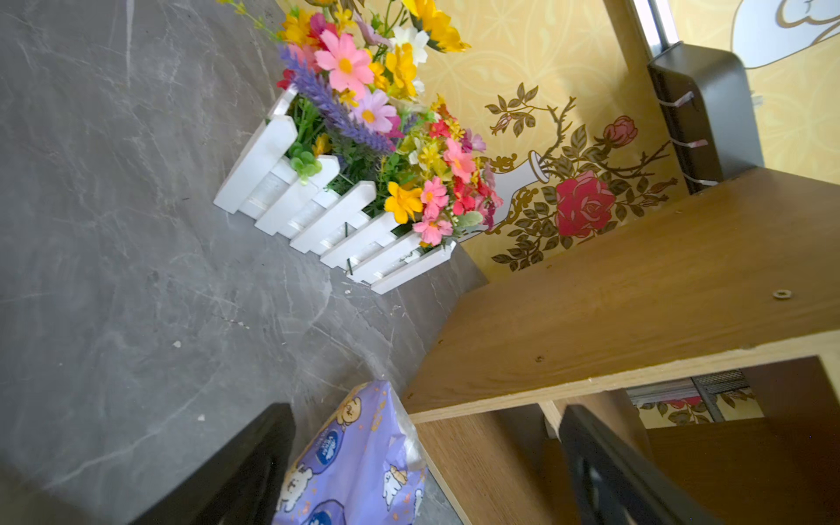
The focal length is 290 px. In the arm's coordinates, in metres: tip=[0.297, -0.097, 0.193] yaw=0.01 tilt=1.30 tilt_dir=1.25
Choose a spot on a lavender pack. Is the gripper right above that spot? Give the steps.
Lavender pack: pixel (359, 464)
Spot straight below the gripper: (205, 464)
Error right in the picture ≈ 0.094 m
Error up in the picture ≈ 0.003 m
Picture right, in the arm's axes = (cos(yaw), sin(yaw)) = (cos(0.01), sin(0.01)) = (1.000, 0.010)
Picture up, in the arm's axes = (-sin(yaw), cos(yaw)) = (-0.010, 1.000)
Move = error right × picture right + error up × picture up = 0.094 × (1.000, 0.010) + 0.003 × (-0.010, 1.000) = (0.094, 0.004) m
Goal = tip + move = (0.297, -0.097) + (0.094, 0.004) = (0.391, -0.093) m
Length of the move = √(0.094² + 0.004²) = 0.094 m
Lined up (within 0.02 m)? 0.094 ≥ 0.02, so no
